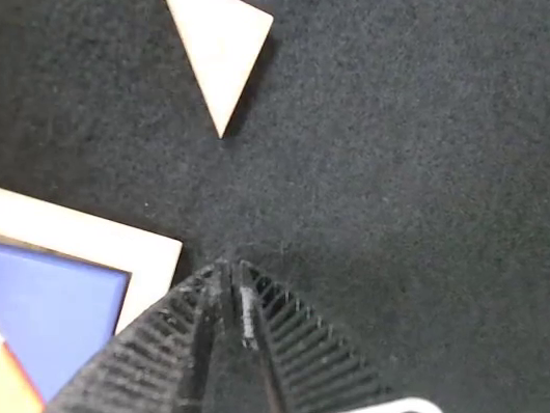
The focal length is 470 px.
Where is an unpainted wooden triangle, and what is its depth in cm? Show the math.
Position in the image: (215, 38)
Edges: (187, 55), (272, 22)
Size in pixels = sqrt((272 - 187)**2 + (55 - 22)**2) = 91 px
Actual size ~ 2.6 cm
Depth = focal length * actual size / size in pixels = 470 * 2.6 / 91 = 13.4 cm
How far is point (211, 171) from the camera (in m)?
0.14
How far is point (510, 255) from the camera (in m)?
0.14
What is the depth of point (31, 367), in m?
0.12
